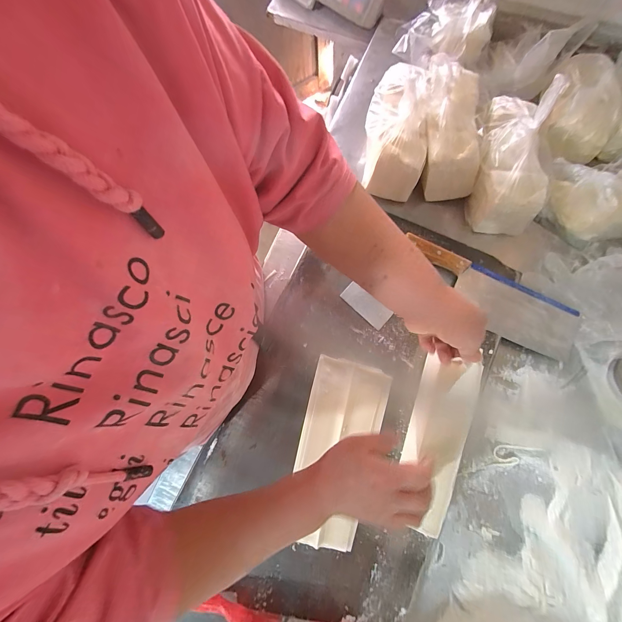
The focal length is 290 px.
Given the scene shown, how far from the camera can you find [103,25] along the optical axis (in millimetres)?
118

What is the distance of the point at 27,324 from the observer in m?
0.12

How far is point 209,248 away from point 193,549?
0.849ft

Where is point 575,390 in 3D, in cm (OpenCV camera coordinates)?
(43.8, 13.1, 48.1)

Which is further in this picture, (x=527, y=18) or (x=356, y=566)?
(x=527, y=18)

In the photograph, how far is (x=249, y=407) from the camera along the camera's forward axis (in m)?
0.46

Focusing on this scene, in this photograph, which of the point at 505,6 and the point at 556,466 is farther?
the point at 505,6

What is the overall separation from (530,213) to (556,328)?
0.20 m

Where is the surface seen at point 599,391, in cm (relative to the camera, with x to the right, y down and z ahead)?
(47.5, 13.3, 47.7)

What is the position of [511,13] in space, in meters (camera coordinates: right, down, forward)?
(0.383, -0.571, 0.556)

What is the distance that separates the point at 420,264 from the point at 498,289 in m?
0.28

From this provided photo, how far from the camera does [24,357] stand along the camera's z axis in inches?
4.93

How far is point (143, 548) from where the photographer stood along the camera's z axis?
0.792ft

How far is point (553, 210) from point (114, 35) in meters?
0.65

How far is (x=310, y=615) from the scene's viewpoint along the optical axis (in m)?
0.40

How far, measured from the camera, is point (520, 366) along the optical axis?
0.49 meters

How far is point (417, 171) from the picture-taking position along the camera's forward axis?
1.537 feet

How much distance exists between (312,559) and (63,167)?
526 mm

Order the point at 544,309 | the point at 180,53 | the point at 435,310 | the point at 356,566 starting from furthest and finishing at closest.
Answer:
the point at 544,309, the point at 356,566, the point at 435,310, the point at 180,53

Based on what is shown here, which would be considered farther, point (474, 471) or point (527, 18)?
point (527, 18)

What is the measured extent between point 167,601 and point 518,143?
27.04 inches

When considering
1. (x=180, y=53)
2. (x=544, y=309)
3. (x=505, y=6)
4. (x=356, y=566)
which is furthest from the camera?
(x=505, y=6)

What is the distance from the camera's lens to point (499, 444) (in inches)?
18.12
